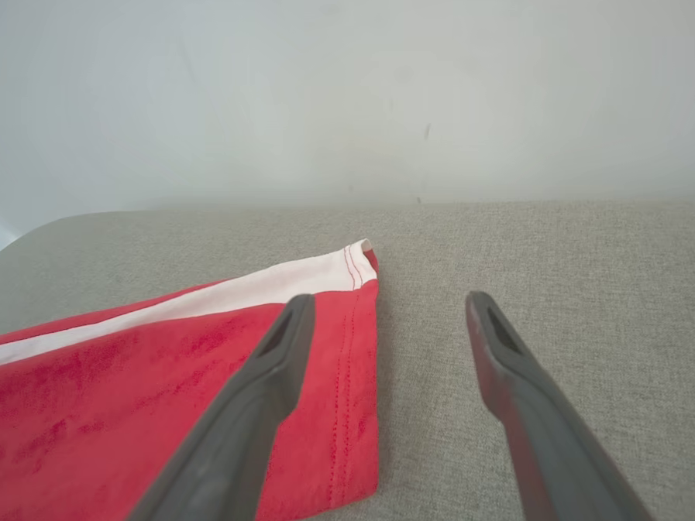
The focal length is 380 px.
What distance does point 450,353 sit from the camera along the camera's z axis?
19.6 centimetres

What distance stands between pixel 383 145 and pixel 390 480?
38.2 centimetres

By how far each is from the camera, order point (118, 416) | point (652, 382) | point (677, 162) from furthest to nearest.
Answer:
point (677, 162) > point (118, 416) > point (652, 382)

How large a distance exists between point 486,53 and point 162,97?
0.413m

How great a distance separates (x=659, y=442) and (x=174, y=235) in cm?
42.6

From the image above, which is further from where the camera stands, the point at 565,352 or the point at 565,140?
the point at 565,140

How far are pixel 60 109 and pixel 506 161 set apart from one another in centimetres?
64.5

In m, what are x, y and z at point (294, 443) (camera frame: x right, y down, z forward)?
(-0.025, 0.085, 0.174)

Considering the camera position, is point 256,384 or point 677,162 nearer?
point 256,384

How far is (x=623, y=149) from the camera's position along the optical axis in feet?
1.146

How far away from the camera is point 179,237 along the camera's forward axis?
41.0 centimetres

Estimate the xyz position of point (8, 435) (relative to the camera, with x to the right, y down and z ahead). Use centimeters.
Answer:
(-19.6, 10.1, 23.1)

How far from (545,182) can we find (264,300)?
1.081 feet

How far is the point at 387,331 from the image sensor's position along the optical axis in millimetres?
223

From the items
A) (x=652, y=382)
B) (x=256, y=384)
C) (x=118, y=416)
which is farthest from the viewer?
(x=118, y=416)

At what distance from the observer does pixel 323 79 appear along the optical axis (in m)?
0.440

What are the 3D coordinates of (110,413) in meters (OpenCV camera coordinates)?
(-0.135, 0.088, 0.228)

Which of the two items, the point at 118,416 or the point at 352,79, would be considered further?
the point at 352,79

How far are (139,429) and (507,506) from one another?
19.5 centimetres

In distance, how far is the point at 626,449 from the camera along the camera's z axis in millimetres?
132

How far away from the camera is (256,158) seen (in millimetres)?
549

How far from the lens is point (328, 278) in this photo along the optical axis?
10.05 inches

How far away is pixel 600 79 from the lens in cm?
32.6
